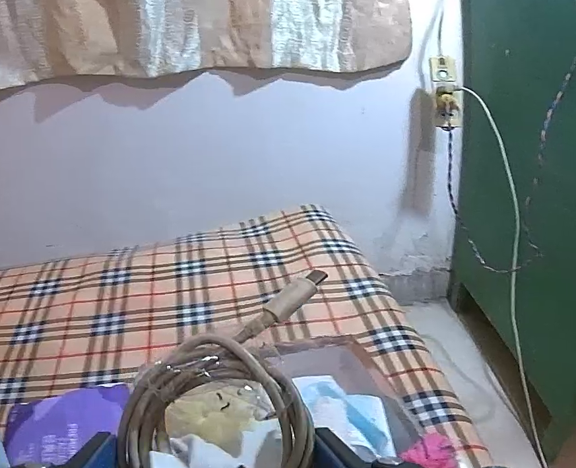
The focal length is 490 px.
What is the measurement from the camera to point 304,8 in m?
0.972

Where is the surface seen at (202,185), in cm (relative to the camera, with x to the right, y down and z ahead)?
(-18.9, -11.1, 110.3)

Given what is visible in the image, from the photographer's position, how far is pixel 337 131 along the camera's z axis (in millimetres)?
1106

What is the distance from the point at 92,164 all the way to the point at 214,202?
0.293 meters

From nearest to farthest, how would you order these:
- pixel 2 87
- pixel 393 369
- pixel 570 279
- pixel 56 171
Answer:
1. pixel 393 369
2. pixel 570 279
3. pixel 2 87
4. pixel 56 171

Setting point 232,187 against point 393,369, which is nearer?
point 393,369

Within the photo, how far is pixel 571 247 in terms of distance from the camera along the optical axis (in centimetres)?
75.2

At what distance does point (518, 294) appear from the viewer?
3.047 ft

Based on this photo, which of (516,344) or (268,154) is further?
(268,154)

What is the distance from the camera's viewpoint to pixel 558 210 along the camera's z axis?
779 millimetres

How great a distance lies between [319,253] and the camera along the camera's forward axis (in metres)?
0.632

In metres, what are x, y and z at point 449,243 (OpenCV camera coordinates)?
(0.432, 0.012, 1.273)

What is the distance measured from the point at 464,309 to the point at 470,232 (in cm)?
21.7

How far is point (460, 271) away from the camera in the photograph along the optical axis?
4.028 ft

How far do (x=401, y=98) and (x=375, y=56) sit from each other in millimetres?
120

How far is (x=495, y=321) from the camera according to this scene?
1032mm

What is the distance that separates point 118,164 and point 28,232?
0.922ft
